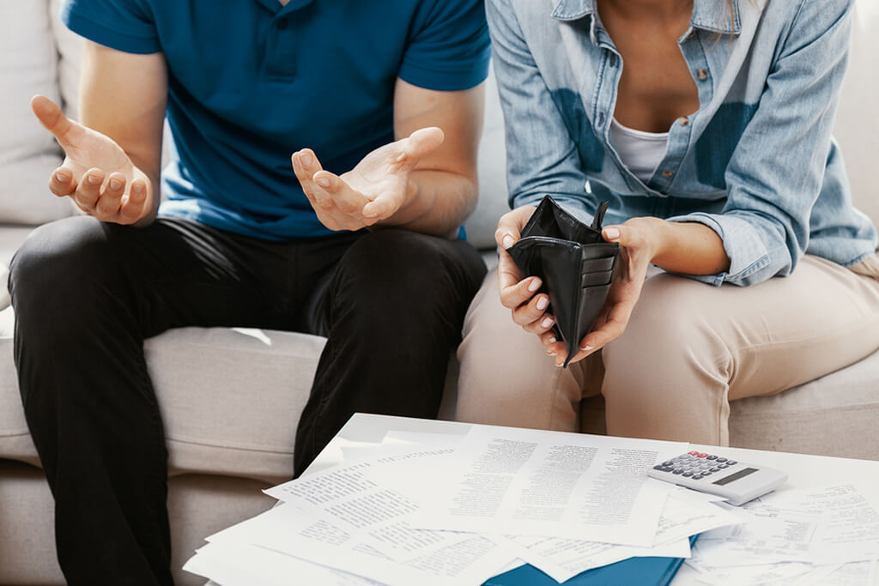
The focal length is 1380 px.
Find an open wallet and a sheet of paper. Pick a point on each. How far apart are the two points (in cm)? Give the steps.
Open wallet: at (566, 267), depth ≈ 112.7 cm
Sheet of paper: at (552, 485), depth ≈ 106.3 cm
Difference in the image plane ≈ 17.0 cm
Depth difference = 112.7 - 106.3 = 6.4 cm
Total distance = sqrt(difference in the image plane^2 + depth difference^2) = sqrt(17.0^2 + 6.4^2) = 18.2 cm
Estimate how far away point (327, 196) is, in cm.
129.0
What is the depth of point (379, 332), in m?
1.342
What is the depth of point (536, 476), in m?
1.076
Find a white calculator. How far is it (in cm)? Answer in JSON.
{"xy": [719, 475], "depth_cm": 105.7}
